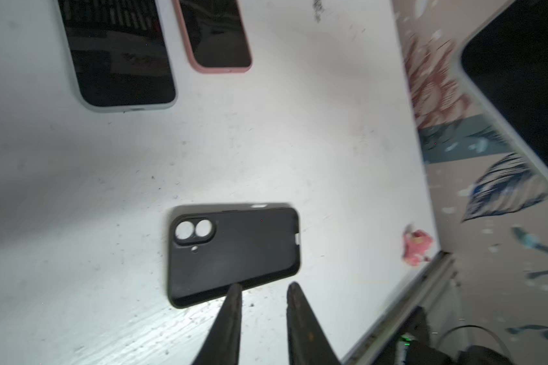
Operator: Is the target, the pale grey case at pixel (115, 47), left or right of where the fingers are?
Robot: The answer is left.
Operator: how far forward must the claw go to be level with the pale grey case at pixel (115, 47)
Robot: The pale grey case at pixel (115, 47) is 14.1 centimeters ahead.
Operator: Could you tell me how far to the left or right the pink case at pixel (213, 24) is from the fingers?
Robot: 4.9 centimeters left to line up with the pink case at pixel (213, 24).
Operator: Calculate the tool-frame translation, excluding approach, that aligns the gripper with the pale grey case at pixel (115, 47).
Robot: To line the gripper up with the pale grey case at pixel (115, 47) in its own frame, it should move 11.8 centimeters left and 9.1 centimeters up.
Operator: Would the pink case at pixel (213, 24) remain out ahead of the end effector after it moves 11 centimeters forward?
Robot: Yes
